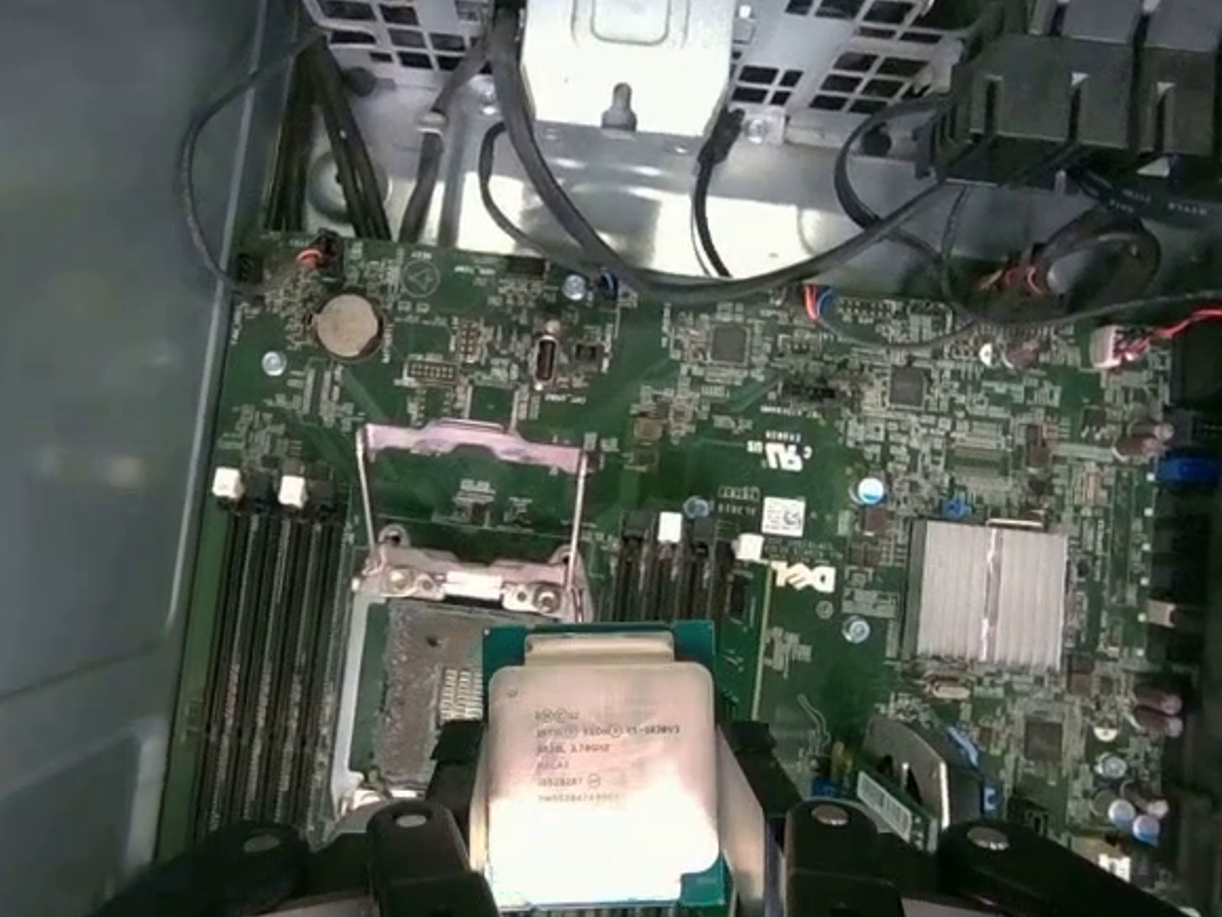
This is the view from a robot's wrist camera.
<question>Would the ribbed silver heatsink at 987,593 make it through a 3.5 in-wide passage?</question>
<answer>Yes</answer>
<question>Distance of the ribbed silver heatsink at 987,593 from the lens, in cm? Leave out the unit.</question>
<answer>25.2</answer>
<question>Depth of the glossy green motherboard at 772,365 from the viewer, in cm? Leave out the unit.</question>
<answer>26.9</answer>
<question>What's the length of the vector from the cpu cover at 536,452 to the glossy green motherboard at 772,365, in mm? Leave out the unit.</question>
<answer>81</answer>
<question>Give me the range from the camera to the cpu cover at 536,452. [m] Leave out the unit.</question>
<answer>0.264</answer>
